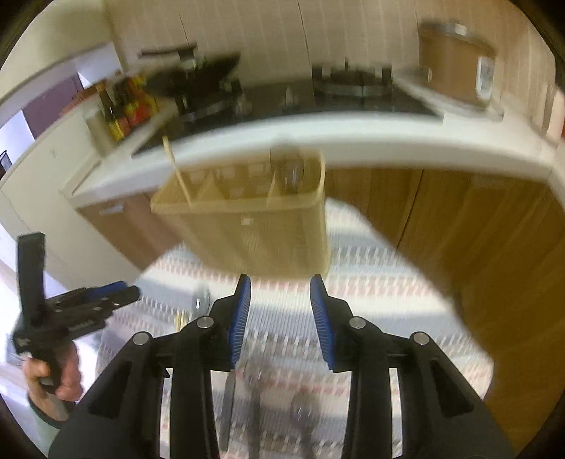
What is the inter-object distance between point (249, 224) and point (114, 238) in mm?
714

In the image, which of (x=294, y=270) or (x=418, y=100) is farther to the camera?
(x=418, y=100)

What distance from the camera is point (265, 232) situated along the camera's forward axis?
205 millimetres

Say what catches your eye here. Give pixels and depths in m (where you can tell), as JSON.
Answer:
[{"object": "white countertop", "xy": [353, 141], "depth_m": 0.291}, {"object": "gas stove", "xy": [283, 95]}, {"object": "dark metal utensil", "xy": [291, 170], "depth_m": 0.212}, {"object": "brown rice cooker", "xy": [456, 67]}]

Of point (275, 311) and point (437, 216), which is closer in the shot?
point (275, 311)

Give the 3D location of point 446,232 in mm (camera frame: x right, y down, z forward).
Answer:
(433, 6, 451)

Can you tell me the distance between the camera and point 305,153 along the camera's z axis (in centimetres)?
19.7

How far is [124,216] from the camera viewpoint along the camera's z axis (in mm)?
509

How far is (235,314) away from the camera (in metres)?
0.084

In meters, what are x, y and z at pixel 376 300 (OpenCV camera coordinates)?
(0.116, 0.086, 0.237)

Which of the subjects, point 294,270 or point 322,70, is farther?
point 322,70

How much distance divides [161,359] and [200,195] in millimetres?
203

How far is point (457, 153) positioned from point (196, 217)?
408mm

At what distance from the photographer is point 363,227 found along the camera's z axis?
31.2 centimetres

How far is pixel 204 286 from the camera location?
0.302 metres

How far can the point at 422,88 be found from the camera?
0.459 metres

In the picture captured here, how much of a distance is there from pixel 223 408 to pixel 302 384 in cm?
10.2

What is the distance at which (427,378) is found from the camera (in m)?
0.043
